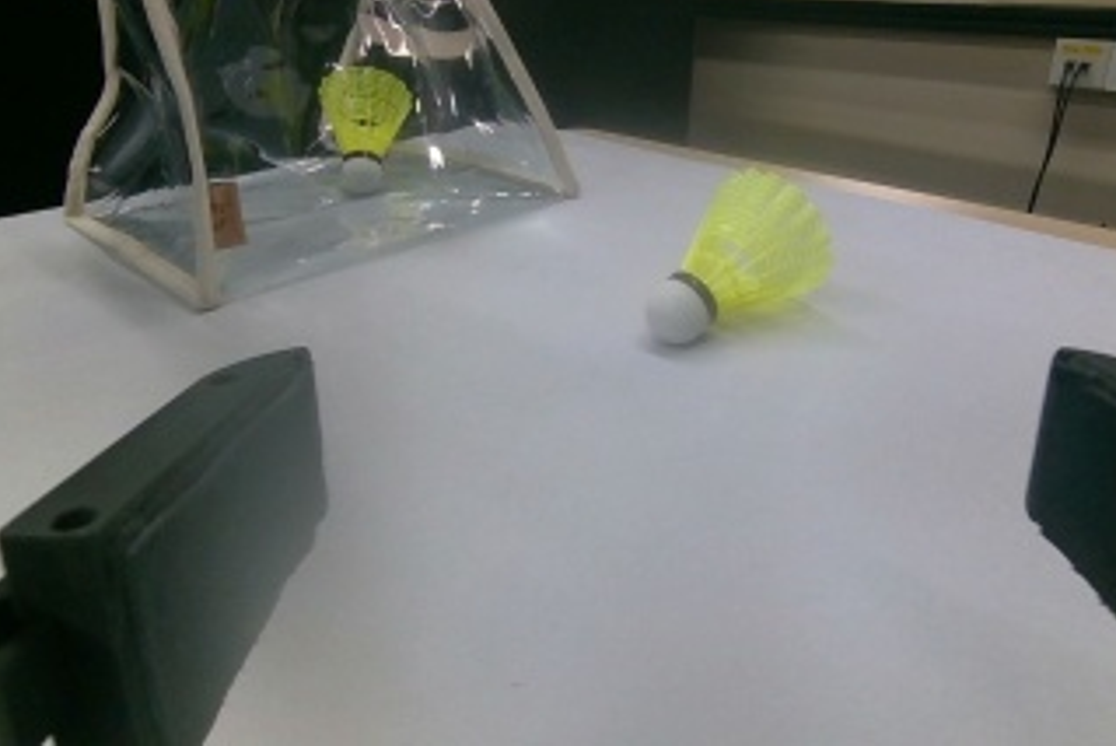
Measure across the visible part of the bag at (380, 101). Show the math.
Physical size ≈ 26.0 cm
Endpoints: (97, 109), (541, 98)
Size in the image = √((541 - 97)² + (109 - 98)²) = 444 px
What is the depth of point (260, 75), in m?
0.418
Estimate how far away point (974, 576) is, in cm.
19.8
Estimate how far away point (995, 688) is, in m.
0.167
